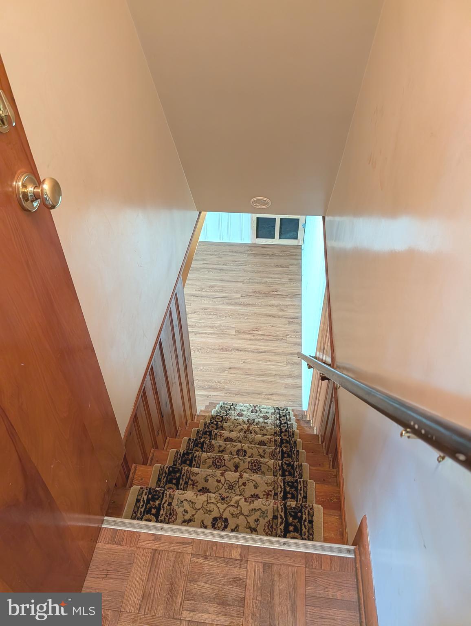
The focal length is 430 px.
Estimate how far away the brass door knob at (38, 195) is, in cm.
77.2
